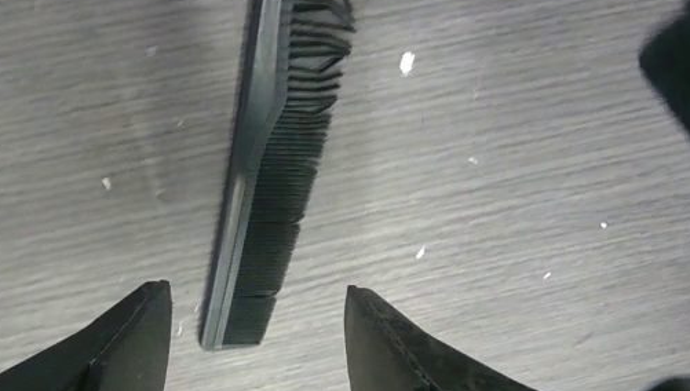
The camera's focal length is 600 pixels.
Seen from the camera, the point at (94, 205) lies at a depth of 0.147 m.
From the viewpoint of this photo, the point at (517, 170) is 0.179 m away.
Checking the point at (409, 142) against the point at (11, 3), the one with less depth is the point at (11, 3).
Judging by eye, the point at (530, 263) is 0.202 m from the camera.
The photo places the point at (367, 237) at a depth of 0.178 m.
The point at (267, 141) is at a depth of 0.150 m.
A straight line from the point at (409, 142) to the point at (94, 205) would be 0.085 m long.
